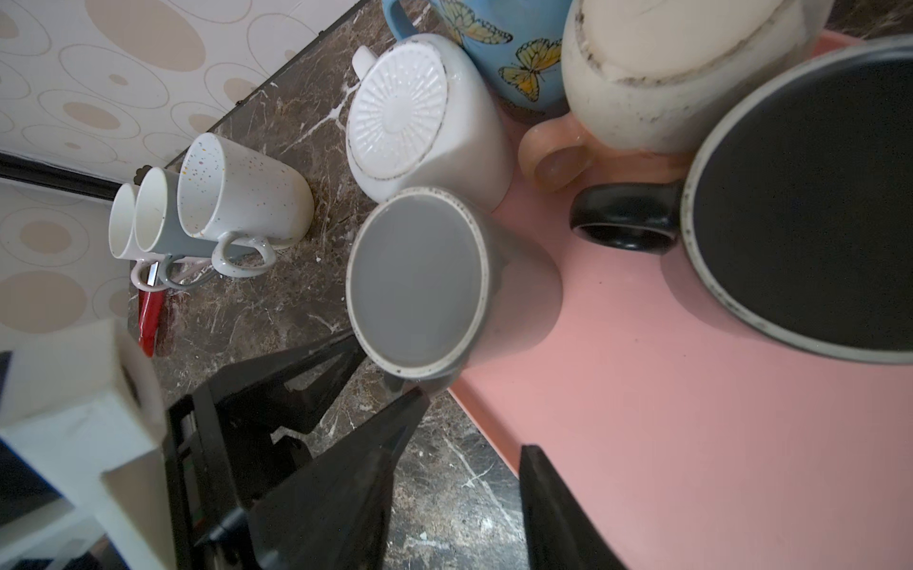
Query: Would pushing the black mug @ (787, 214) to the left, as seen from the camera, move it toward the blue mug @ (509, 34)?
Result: yes
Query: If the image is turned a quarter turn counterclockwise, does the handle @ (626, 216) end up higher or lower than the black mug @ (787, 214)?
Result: lower
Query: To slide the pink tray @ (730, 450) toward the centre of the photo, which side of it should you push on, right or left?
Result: right
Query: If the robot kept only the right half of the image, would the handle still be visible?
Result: yes
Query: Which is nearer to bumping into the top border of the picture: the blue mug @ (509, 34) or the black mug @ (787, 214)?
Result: the blue mug
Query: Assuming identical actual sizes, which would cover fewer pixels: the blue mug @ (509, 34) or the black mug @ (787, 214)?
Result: the blue mug
